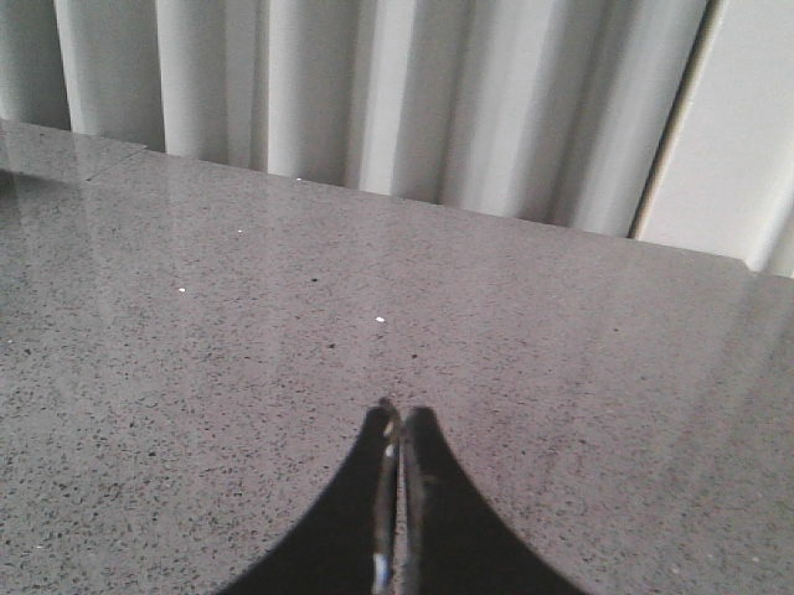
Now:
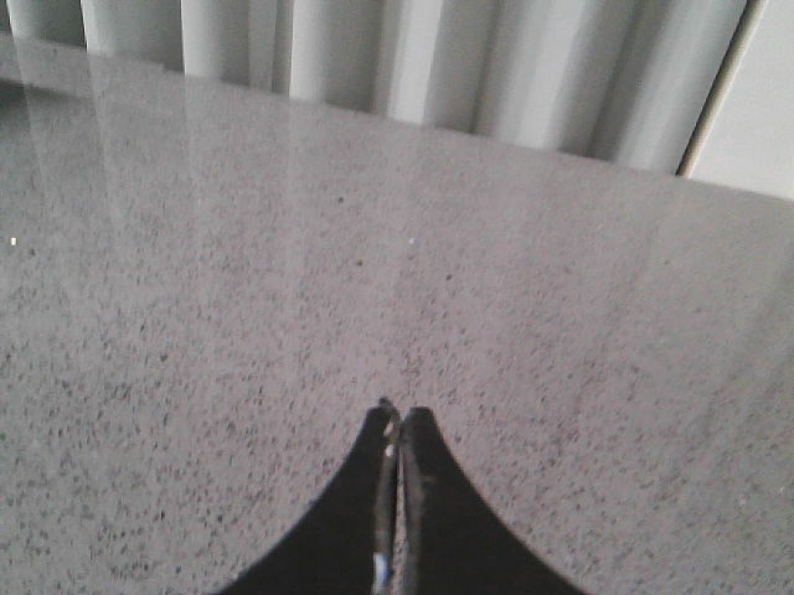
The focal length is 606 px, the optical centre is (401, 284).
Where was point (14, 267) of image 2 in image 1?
[12, 367]
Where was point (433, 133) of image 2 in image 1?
[401, 205]
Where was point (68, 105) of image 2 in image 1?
[56, 194]
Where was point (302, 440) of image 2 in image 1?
[278, 531]
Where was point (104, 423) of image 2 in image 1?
[99, 523]
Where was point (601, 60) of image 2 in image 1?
[553, 135]
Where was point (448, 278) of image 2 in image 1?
[414, 356]
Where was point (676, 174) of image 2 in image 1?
[627, 237]
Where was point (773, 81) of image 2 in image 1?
[710, 153]
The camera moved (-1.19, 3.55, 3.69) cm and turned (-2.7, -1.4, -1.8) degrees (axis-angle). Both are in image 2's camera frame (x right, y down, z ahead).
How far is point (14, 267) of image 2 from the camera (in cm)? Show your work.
Same point in image 1: (12, 367)
Lens distortion: small
With the camera's turn undone = (12, 367) rotated by (2.7, 1.4, 1.8) degrees = (32, 325)
Parallax in y = 325 - 267 = 58 px
Pixels from centre = 325 - 284 = 41 px
Depth = (focal length * move down - pixels from centre * move ahead) / parallax = (606 * 3.55 - 41 * 3.69) / 58 = (2151.3 - 151.29) / 58 = 2000.01 / 58 = 34.5 cm
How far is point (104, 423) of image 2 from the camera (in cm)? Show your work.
Same point in image 1: (99, 523)
Lens distortion: small
With the camera's turn undone = (99, 523) rotated by (2.7, 1.4, 1.8) degrees = (115, 479)
Parallax in y = 479 - 423 = 56 px
Pixels from centre = 479 - 284 = 195 px
Depth = (focal length * move down - pixels from centre * move ahead) / parallax = (606 * 3.55 - 195 * 3.69) / 56 = (2151.3 - 719.55) / 56 = 1431.75 / 56 = 25.6 cm
